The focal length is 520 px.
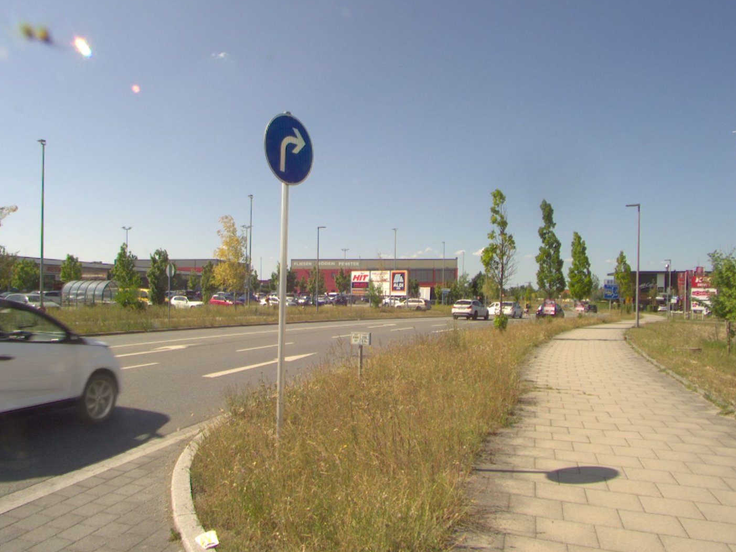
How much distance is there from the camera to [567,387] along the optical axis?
899 centimetres

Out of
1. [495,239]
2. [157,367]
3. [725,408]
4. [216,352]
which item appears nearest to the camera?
[725,408]

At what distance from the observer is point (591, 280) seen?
40891 mm

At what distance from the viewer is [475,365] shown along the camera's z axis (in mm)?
9420

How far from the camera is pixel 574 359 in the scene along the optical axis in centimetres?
1359

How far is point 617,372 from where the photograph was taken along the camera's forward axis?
10.8m

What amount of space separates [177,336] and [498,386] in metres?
13.5

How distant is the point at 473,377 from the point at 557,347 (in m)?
10.9

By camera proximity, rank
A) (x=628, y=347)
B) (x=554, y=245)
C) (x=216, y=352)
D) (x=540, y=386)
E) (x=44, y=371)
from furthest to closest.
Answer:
(x=554, y=245) → (x=628, y=347) → (x=216, y=352) → (x=540, y=386) → (x=44, y=371)

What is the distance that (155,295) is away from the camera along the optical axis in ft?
123

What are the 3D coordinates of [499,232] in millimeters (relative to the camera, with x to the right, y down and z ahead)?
(5076, -1621, 20919)

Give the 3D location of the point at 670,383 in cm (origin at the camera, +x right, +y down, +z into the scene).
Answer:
(519, 180, 946)

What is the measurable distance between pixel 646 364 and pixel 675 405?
17.1 ft

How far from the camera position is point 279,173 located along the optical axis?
440 centimetres

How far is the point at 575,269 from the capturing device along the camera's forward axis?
136ft

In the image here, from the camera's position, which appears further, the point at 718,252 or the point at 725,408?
the point at 718,252

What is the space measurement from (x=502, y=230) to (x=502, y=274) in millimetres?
1642

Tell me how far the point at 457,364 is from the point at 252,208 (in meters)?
41.2

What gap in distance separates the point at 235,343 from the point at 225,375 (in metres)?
5.86

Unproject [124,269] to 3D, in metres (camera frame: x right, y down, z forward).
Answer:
(-25.60, -0.65, 51.97)

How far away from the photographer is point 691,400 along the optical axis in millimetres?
7935

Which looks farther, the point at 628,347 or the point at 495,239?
the point at 495,239

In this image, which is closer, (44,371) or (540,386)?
(44,371)
